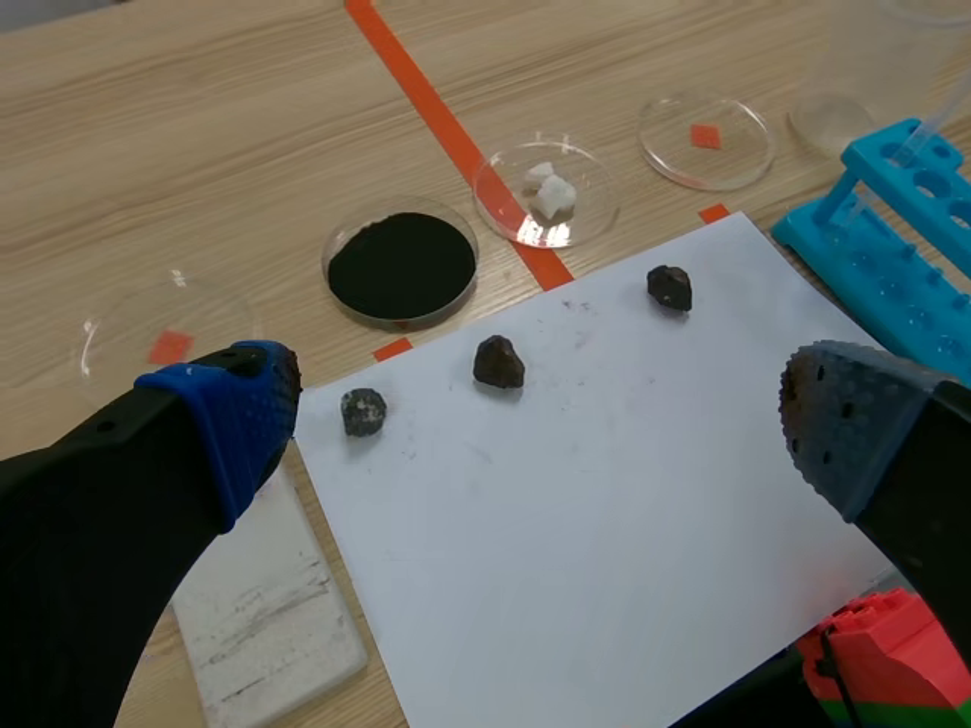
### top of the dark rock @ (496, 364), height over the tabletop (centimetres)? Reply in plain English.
Its top is 2.1 centimetres up.

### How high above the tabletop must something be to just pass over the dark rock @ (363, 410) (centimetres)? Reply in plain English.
Its top is 2.5 centimetres up.

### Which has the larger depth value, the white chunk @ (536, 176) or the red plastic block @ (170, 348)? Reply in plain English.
The white chunk, I'd say.

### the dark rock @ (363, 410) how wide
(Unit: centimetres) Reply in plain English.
I'd put it at 2.2 centimetres.

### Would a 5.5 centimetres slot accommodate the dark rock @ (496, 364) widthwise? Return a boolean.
True

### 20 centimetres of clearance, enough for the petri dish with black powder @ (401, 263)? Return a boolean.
True

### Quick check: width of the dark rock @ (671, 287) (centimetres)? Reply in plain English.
I'd put it at 2.3 centimetres.

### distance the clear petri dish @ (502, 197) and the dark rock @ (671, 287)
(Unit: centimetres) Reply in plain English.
approx 12.2 centimetres

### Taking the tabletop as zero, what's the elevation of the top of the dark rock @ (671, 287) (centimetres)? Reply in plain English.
It reaches 2.1 centimetres.

